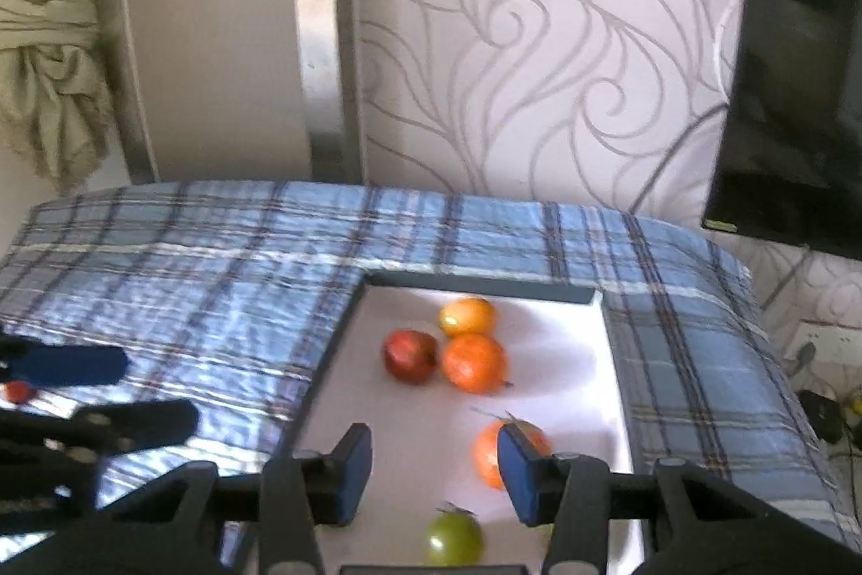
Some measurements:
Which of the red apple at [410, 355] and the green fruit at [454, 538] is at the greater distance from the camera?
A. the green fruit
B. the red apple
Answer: B
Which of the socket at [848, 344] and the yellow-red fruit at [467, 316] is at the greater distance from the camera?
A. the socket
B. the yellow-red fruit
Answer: A
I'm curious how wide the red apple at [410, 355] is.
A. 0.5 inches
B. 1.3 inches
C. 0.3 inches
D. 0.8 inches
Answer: B
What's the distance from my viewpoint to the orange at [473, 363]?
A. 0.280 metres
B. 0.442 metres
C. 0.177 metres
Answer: A
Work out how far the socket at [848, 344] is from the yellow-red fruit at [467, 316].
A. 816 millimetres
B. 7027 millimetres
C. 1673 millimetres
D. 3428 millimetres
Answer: A
